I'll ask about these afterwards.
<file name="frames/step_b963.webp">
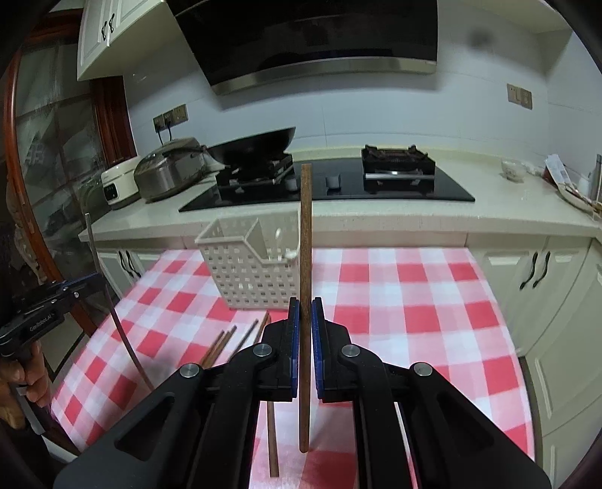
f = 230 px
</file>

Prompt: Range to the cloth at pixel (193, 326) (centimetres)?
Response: About 36.7 cm from the camera.

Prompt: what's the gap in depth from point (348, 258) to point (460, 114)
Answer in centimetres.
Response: Roughly 22.0 cm.

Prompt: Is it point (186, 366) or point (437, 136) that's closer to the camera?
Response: That's point (186, 366).

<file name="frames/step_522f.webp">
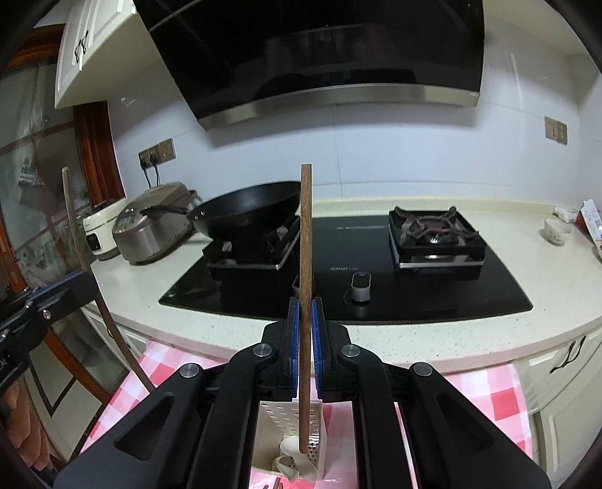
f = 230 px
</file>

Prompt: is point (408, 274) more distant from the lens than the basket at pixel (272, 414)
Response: Yes.

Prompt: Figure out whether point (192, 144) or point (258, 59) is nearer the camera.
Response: Point (258, 59) is closer to the camera.

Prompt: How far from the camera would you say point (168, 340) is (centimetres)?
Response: Roughly 40.1 cm.

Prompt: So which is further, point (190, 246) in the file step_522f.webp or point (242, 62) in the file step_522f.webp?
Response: Point (190, 246) in the file step_522f.webp is deeper.

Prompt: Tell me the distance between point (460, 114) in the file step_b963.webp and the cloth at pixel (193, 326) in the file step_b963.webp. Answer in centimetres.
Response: I get 117.2 cm.

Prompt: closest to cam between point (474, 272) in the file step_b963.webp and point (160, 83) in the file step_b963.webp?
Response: The closer one is point (474, 272) in the file step_b963.webp.

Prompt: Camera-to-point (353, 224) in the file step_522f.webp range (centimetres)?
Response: It's about 68.1 cm away.

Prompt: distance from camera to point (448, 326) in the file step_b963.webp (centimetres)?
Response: Approximately 28.8 cm.

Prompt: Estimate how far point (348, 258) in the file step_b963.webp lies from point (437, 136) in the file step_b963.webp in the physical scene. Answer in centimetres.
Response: About 75.8 cm, straight-line.

